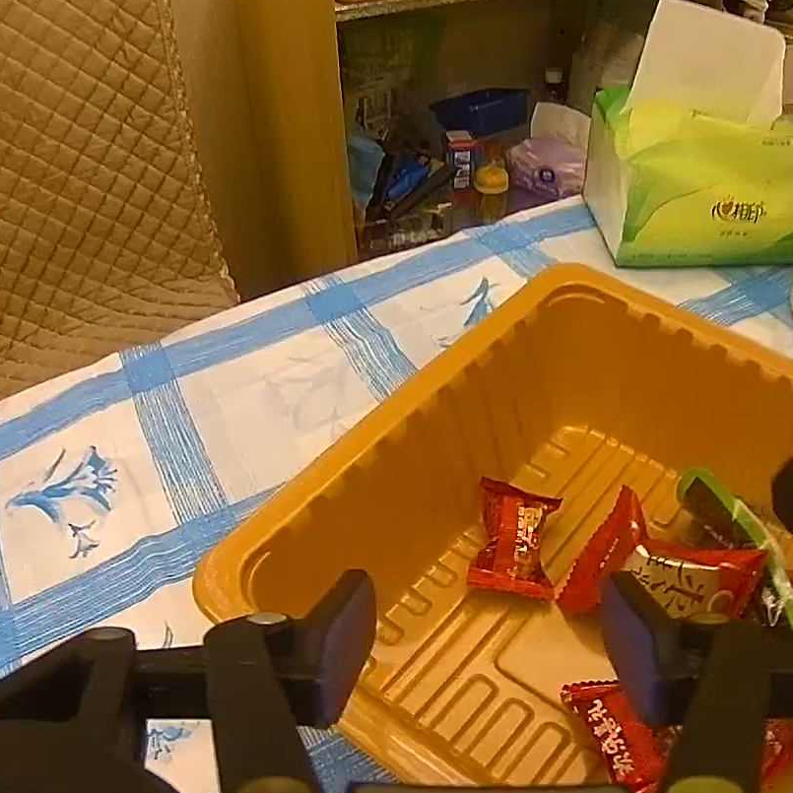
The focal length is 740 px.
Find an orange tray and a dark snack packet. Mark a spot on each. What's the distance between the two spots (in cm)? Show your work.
Orange tray: at (588, 385), depth ≈ 33.8 cm
Dark snack packet: at (506, 563), depth ≈ 27.9 cm
Difference across the image ≈ 8.0 cm
Depth difference = 33.8 − 27.9 = 5.9 cm
Straight-line distance = √(difference across the image² + depth difference²) = √(8.0² + 5.9²) = 9.9 cm
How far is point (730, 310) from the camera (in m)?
0.415
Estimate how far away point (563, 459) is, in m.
0.334
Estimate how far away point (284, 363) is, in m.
0.374
